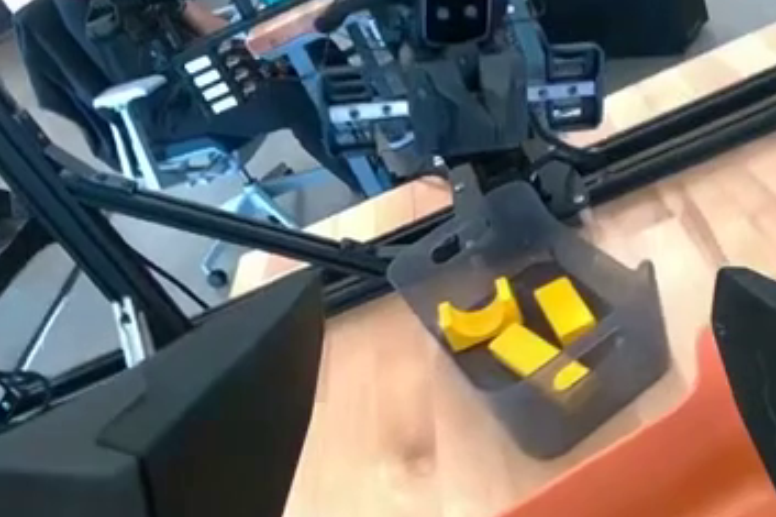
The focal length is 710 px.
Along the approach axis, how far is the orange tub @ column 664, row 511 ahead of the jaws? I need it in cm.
19.6 centimeters more.
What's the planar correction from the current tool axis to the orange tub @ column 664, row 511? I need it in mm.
Go 97 millimeters to the right and 247 millimeters down.
